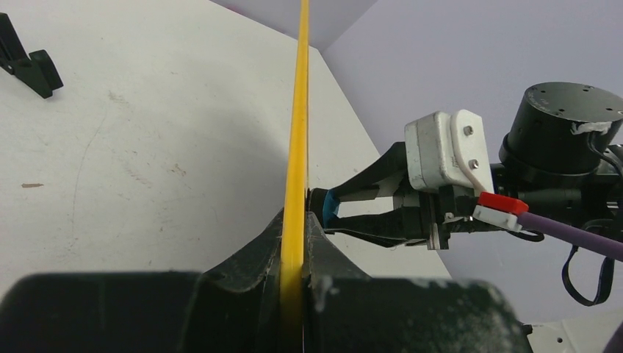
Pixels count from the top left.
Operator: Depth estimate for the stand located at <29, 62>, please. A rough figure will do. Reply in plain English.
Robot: The camera sees the stand located at <29, 62> at a depth of 259 millimeters.
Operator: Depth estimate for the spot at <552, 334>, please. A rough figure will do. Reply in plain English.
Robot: The camera sees the spot at <552, 334> at a depth of 427 millimeters.
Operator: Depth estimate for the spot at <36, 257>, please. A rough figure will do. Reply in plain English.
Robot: The camera sees the spot at <36, 257> at a depth of 217 millimeters.
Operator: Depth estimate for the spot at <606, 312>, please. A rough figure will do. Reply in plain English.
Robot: The camera sees the spot at <606, 312> at a depth of 626 millimeters.
